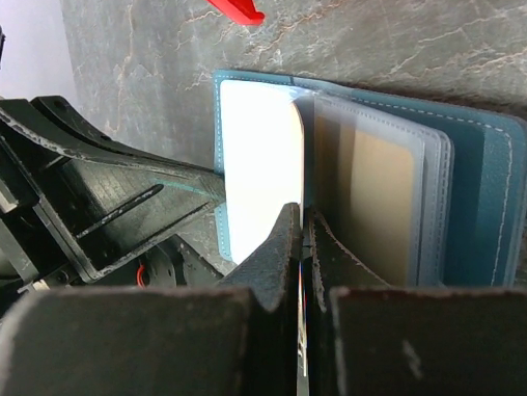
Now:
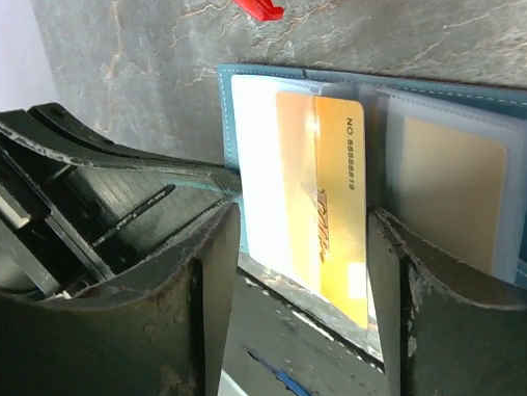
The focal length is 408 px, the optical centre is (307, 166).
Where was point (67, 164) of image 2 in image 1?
[61, 155]
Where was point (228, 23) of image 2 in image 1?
[225, 29]
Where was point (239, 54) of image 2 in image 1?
[233, 60]
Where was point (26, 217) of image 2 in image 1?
[14, 203]
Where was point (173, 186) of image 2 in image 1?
[162, 186]
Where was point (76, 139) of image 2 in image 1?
[73, 132]
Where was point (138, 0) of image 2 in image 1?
[149, 4]
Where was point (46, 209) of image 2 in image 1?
[35, 197]
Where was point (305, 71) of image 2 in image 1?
[292, 78]
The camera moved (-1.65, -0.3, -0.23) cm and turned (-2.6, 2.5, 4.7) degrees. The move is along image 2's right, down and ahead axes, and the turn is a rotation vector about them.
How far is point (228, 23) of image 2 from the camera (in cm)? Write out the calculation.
Match in image 1: (225, 29)
Lens distortion: small
Corrected for the turn = (225, 29) rotated by (2.6, -2.5, -4.7) degrees = (193, 15)
Parallax in x = 193 - 228 = -35 px
Pixels from centre = 193 - 307 = -114 px
Depth = (focal length * move right - pixels from centre * move ahead) / parallax = (408 * (-1.65) - (-114) * (-0.23)) / (-35) = (-673.2 - 26.22) / (-35) = -699.42 / (-35) = 20.0 cm
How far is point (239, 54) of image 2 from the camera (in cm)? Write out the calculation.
Match in image 1: (233, 60)
Lens distortion: small
Corrected for the turn = (233, 60) rotated by (2.6, -2.5, -4.7) degrees = (204, 46)
Parallax in x = 204 - 239 = -35 px
Pixels from centre = 204 - 307 = -103 px
Depth = (focal length * move right - pixels from centre * move ahead) / parallax = (408 * (-1.65) - (-103) * (-0.23)) / (-35) = (-673.2 - 23.69) / (-35) = -696.89 / (-35) = 19.9 cm
